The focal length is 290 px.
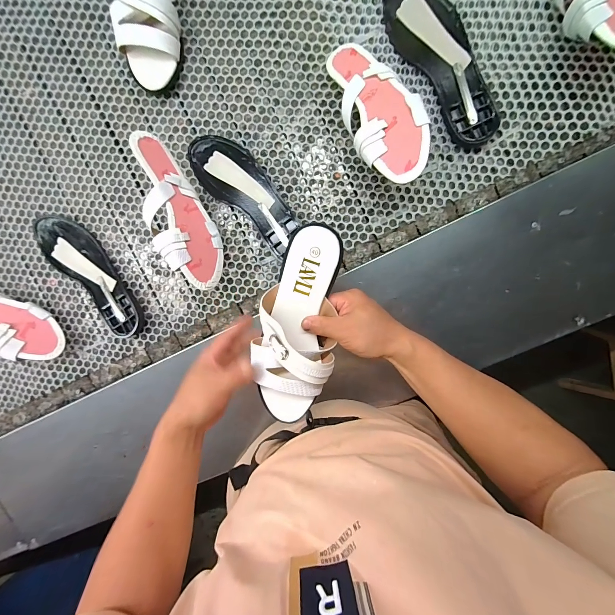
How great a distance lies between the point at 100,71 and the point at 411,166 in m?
0.522

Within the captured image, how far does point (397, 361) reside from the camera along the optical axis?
1.140 feet

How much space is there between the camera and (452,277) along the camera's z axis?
461 millimetres

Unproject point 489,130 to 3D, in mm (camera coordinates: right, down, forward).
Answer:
(269, -261, 432)

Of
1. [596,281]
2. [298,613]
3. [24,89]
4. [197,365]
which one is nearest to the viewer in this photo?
[298,613]

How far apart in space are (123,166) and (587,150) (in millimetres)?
734

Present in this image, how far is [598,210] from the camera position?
43.3cm

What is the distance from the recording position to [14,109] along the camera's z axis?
50.0 centimetres

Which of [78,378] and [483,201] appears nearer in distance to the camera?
[483,201]

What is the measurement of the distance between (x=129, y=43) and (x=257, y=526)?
26.02 inches

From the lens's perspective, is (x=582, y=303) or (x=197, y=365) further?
(x=582, y=303)

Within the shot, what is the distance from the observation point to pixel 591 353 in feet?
3.506

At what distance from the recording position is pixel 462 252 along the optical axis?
1.492 feet

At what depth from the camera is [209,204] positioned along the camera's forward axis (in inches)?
19.51

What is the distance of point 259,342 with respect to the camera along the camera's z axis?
1.206ft

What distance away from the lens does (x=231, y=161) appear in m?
0.474

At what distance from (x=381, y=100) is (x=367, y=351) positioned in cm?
33.9

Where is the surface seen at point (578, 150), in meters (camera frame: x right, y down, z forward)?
(0.406, -0.235, 0.438)

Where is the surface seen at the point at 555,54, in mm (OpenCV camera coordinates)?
(357, -364, 421)

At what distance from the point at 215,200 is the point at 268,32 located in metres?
0.262

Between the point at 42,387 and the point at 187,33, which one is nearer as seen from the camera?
the point at 187,33

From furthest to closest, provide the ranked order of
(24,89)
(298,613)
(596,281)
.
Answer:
(24,89), (596,281), (298,613)

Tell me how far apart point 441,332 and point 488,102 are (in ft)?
1.146
